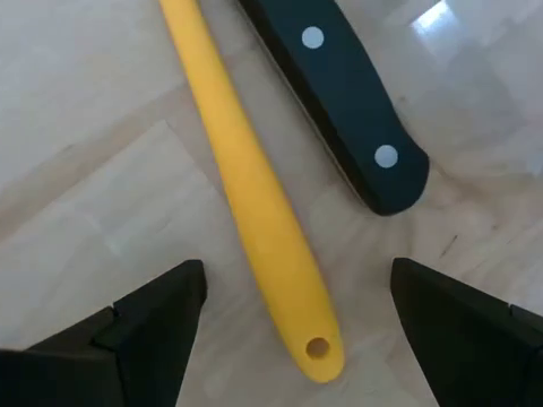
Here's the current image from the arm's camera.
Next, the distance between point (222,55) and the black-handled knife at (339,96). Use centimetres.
Around 3.4 cm.

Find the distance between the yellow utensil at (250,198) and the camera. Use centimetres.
Approximately 9.0 cm.

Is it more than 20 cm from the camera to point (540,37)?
no

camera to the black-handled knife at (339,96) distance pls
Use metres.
Its depth is about 0.090 m.

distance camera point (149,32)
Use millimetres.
It's roughly 96 mm from the lens.

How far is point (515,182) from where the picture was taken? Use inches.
3.9 in from the camera.

